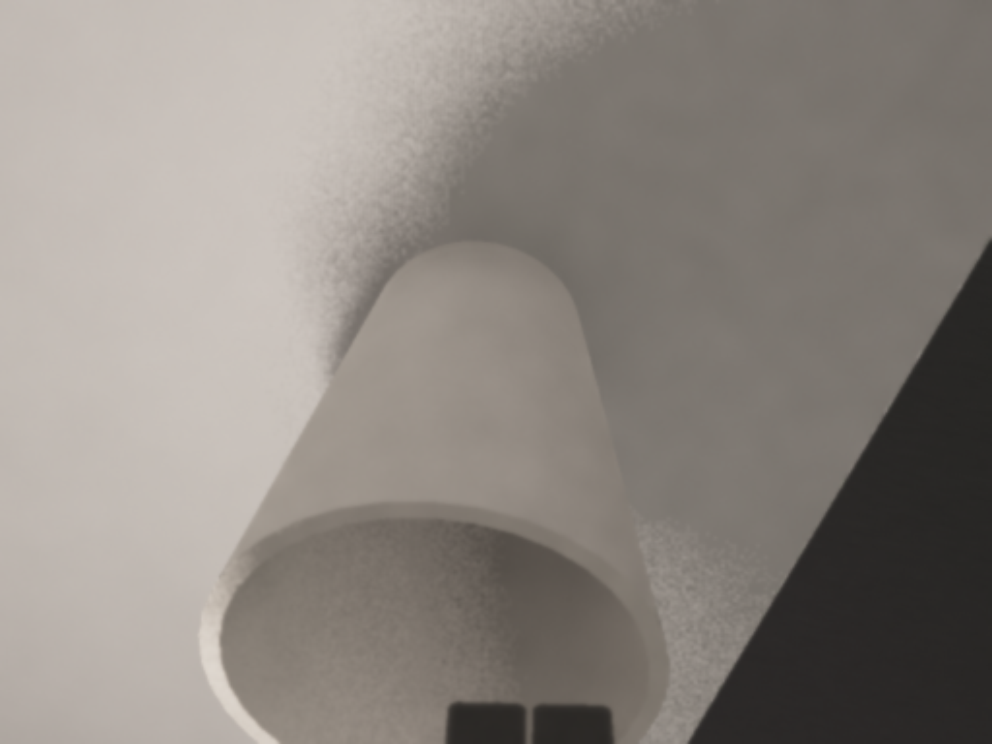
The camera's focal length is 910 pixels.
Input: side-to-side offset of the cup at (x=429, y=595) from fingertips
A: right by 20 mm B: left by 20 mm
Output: B: left by 20 mm
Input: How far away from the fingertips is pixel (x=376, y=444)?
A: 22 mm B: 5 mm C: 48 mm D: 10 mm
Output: C: 48 mm
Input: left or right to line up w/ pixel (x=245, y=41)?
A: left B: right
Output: A: left
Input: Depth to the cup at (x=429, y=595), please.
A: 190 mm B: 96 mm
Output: A: 190 mm
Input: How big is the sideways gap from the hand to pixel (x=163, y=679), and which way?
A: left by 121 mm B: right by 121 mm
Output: A: left by 121 mm
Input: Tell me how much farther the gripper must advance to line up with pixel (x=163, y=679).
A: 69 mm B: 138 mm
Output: B: 138 mm
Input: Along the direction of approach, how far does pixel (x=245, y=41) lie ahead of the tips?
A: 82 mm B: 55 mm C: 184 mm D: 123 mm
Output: D: 123 mm
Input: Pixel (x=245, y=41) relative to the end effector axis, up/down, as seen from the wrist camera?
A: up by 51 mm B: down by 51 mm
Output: A: up by 51 mm
